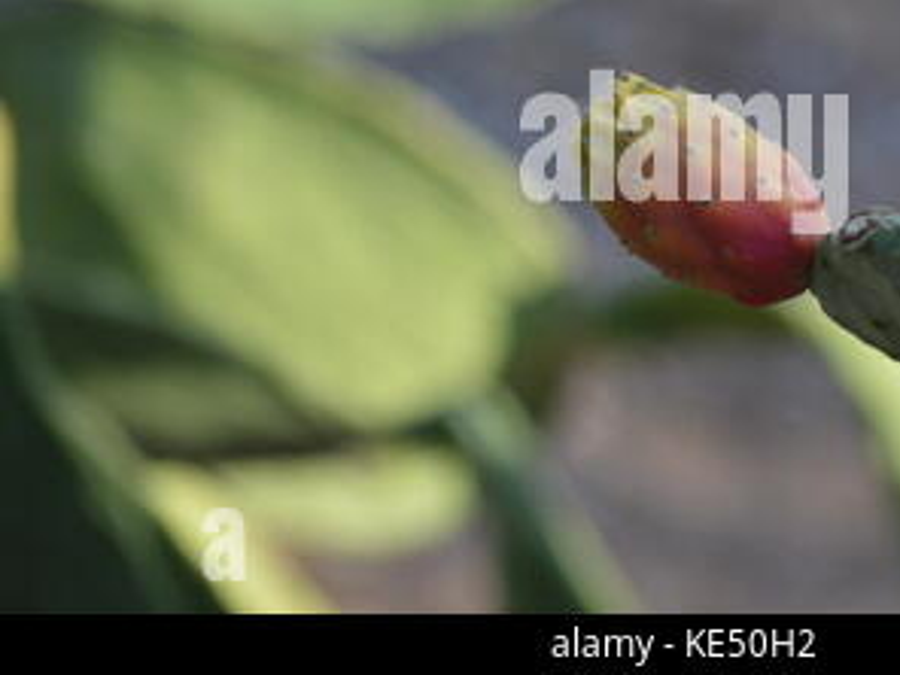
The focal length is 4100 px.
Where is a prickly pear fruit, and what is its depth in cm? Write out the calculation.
Location: (700, 193)
Edges: (591, 110), (810, 275)
Size in pixels = √((810 - 591)² + (275 - 110)²) = 274 px
Physical size ≈ 6.8 cm
Distance = focal length · physical size / size in pixels = 4100 · 6.8 / 274 = 101.8 cm
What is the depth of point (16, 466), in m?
1.35
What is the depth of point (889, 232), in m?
1.01
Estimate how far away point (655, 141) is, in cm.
99.9
